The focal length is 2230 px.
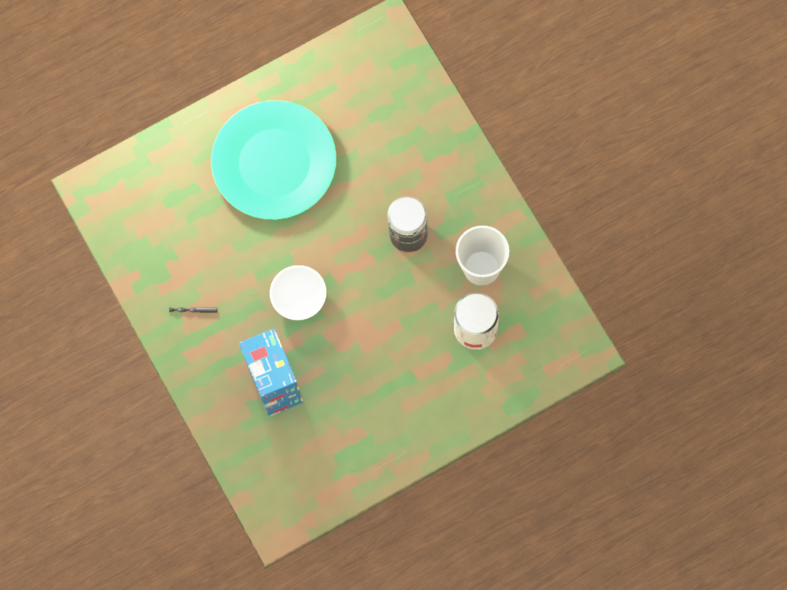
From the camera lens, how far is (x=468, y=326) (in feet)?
12.158

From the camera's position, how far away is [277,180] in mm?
3892

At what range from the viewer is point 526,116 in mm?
4876

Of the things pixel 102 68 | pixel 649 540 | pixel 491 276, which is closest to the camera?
pixel 491 276

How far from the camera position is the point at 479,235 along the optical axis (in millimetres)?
3784

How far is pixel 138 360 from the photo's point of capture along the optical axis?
475.7 centimetres

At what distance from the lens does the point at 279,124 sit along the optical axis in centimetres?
391.5

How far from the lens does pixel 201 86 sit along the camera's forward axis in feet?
16.121

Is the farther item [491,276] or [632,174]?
[632,174]

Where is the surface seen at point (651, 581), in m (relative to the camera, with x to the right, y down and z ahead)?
(0.532, 0.593, 4.607)

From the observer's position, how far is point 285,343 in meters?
3.820

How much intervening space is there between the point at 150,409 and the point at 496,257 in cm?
116.9

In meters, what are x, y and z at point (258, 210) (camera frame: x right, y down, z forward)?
(-0.234, -0.147, 3.865)

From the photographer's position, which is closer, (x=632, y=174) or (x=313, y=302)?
(x=313, y=302)

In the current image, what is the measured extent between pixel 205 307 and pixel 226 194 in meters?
0.202

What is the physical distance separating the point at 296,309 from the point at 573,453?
105.6 cm

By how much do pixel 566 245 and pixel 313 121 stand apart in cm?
105.0

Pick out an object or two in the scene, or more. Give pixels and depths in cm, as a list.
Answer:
- cup [482, 254]: 384.7 cm
